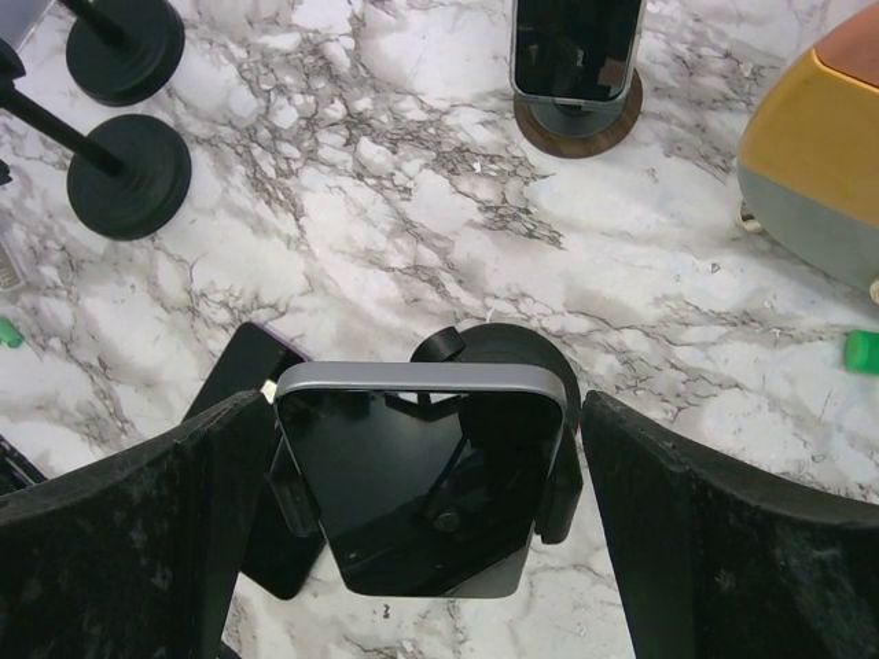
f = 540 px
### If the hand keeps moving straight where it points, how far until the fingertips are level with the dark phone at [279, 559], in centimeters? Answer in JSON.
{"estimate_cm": 4.4}

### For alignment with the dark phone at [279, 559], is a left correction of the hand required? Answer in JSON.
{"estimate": true}

